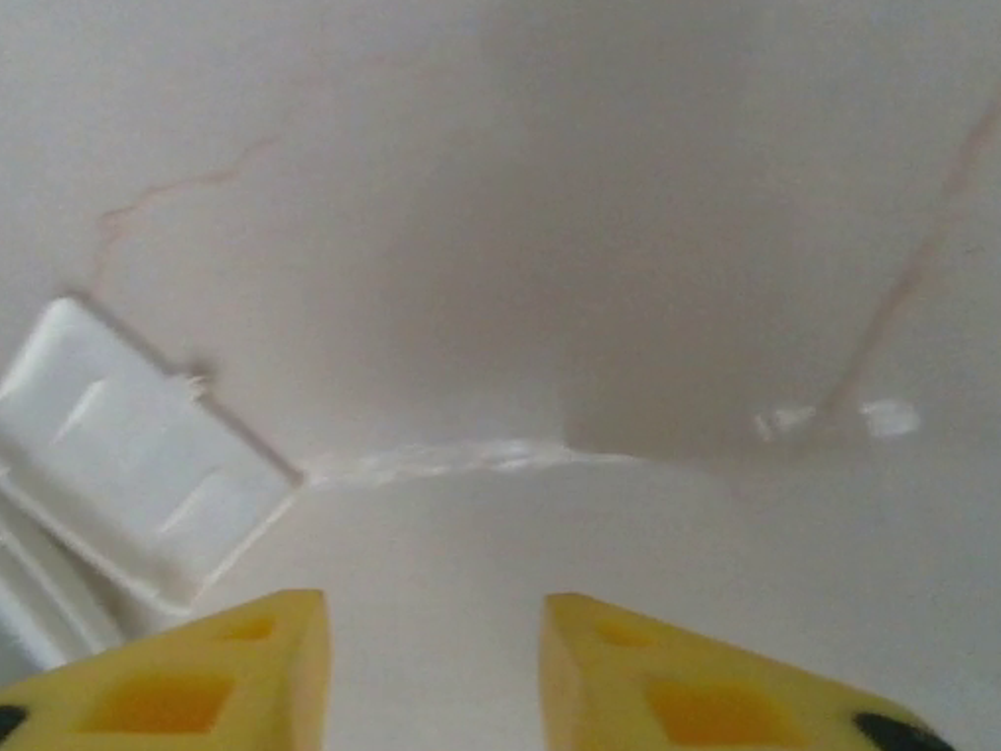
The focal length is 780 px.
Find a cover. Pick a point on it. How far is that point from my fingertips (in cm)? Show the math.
Where the fingertips would meet: pixel (436, 628), depth ~ 9.4 cm
Cover: pixel (125, 460), depth ~ 13.0 cm
Ahead = object depth - fingertip depth = 13.0 - 9.4 = 3.6 cm
Right of the fingertips ~ -5.2 cm
Down from the fingertips ~ -1.5 cm
Distance = sqrt(ahead**2 + right**2 + down**2) = sqrt(3.6**2 + (-5.2)**2 + (-1.5)**2) = 6.5 cm
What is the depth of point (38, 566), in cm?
14.4
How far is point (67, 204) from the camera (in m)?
0.113
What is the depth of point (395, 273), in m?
0.105
